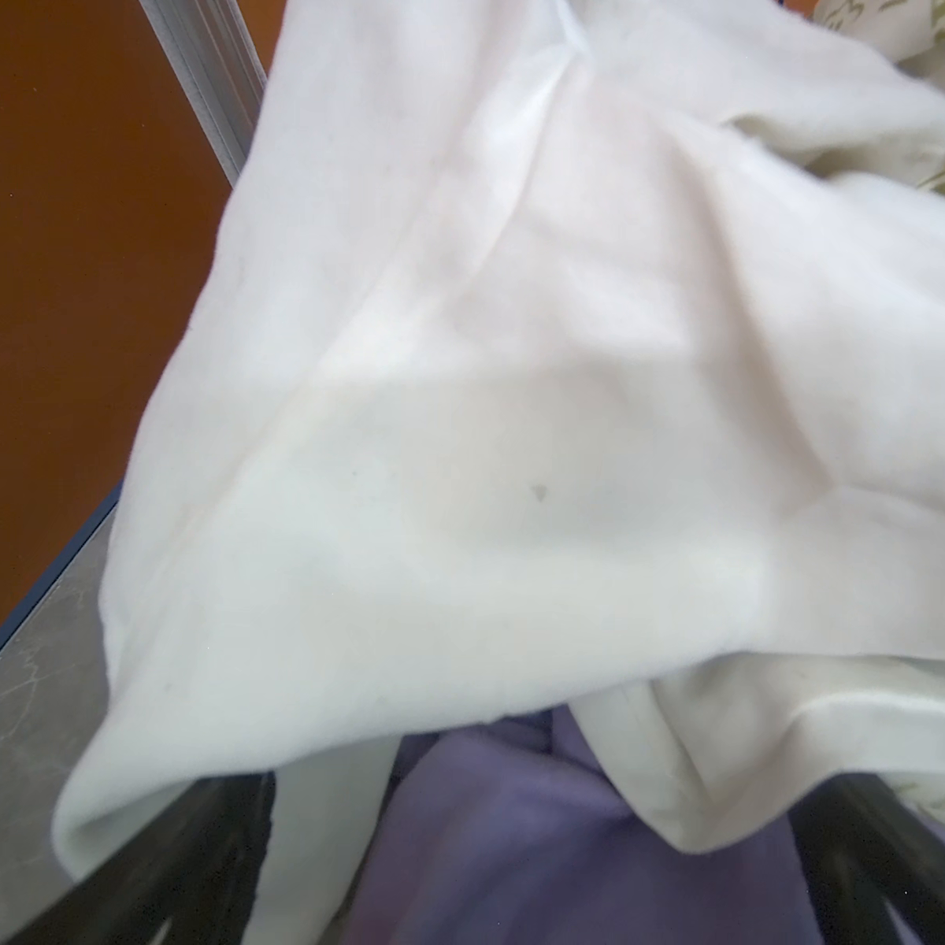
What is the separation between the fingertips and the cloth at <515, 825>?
24 mm.
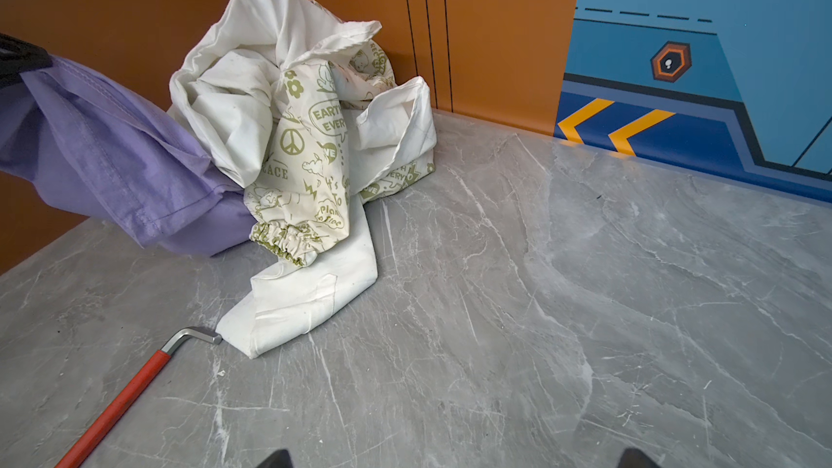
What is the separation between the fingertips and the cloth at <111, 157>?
426 mm.
